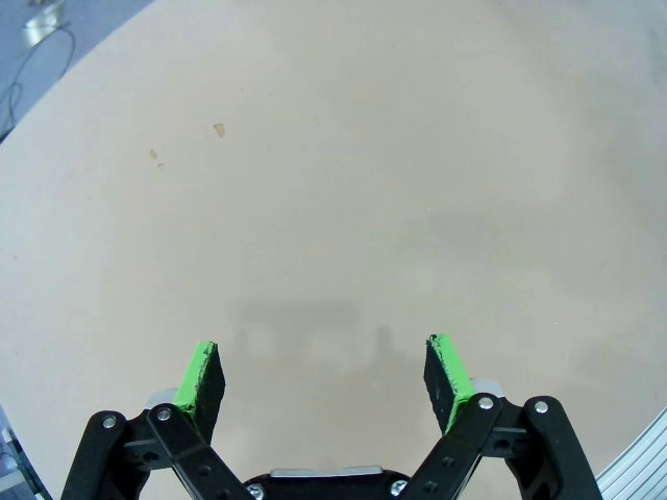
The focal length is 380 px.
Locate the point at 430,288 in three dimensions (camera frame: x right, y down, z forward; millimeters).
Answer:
(64, 22, 242)

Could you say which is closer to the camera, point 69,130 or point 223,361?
point 223,361

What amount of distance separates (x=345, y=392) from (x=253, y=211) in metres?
0.138

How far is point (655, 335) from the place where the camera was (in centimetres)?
22.0

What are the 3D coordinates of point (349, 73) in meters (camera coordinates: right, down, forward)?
(0.013, -0.136, 0.261)

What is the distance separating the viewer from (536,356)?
23.0 centimetres

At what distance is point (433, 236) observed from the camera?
9.63 inches

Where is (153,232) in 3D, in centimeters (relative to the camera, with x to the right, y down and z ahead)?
(-13.5, -1.7, 26.4)

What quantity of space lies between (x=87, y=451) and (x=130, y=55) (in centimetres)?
34.2

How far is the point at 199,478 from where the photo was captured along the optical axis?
7.1cm

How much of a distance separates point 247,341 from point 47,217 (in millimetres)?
227

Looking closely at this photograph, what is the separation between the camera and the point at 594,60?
243mm

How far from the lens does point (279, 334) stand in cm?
24.8

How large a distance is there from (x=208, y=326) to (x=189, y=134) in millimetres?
146

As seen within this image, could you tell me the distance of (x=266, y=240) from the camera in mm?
255

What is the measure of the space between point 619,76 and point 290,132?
0.297 m

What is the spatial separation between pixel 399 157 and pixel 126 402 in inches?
11.03

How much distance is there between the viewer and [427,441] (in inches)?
9.17

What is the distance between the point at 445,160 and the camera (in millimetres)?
248

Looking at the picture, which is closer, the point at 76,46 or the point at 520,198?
the point at 520,198
